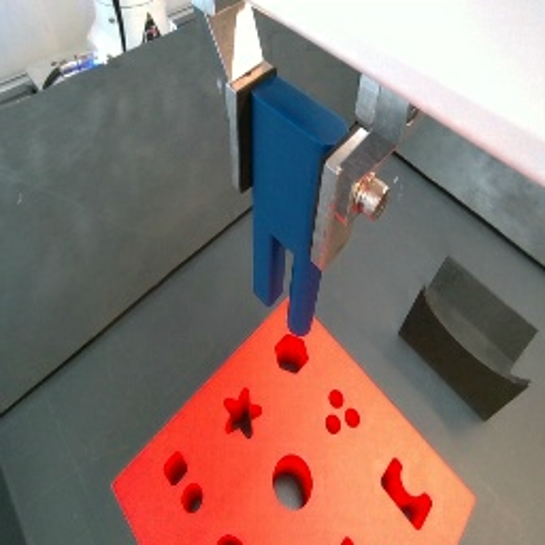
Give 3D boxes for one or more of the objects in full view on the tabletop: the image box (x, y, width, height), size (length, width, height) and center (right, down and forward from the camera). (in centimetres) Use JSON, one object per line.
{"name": "black curved block", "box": [400, 258, 136, 161], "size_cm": [11.8, 11.0, 6.4], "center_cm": [24.1, 5.0, 40.7]}

